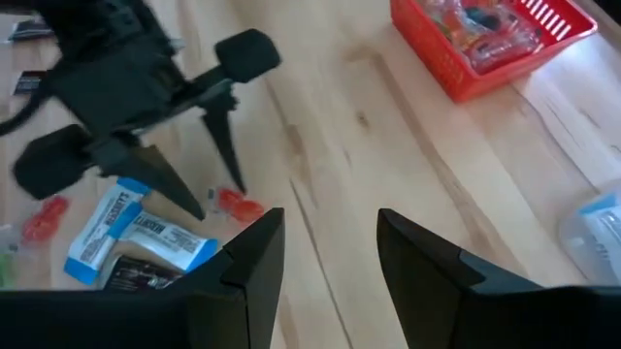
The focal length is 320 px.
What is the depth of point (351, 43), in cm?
33.5
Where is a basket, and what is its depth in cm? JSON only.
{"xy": [557, 15], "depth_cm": 26.7}
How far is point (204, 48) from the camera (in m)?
0.35
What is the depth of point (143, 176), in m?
0.22
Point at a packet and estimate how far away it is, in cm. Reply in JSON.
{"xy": [141, 228], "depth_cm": 26.1}
